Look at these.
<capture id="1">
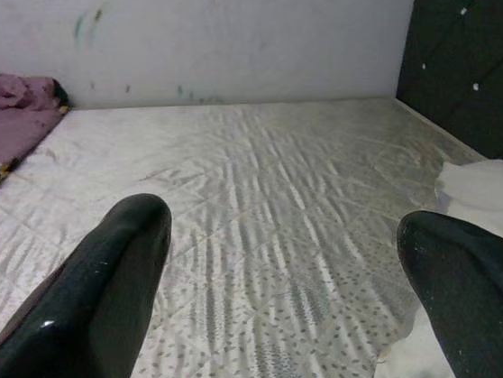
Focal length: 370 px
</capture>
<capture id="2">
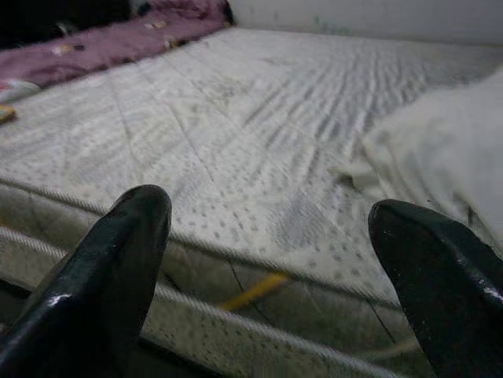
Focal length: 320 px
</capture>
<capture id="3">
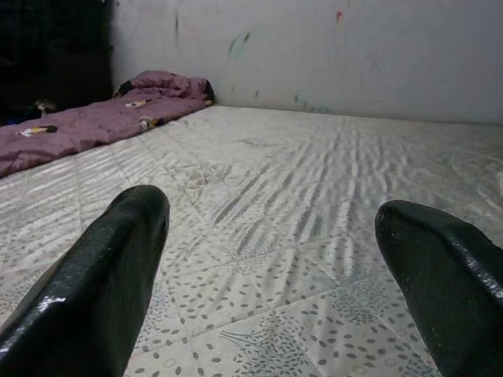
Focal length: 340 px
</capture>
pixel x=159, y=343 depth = 33.4 centimeters.
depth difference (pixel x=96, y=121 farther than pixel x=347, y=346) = 80.8 centimeters.
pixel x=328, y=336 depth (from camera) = 34.3 centimeters.
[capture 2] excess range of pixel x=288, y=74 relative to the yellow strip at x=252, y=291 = 55.8 centimeters.
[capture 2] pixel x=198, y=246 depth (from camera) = 34.5 centimeters.
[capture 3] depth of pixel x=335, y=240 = 51.4 centimeters.
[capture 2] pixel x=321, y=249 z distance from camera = 33.9 centimeters.
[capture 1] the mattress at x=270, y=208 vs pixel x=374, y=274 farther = The mattress at x=270, y=208.
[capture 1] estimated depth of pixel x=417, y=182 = 89.3 centimeters.
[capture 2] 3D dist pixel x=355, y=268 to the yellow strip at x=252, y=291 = 10.7 centimeters.
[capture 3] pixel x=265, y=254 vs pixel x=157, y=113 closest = Pixel x=265, y=254.
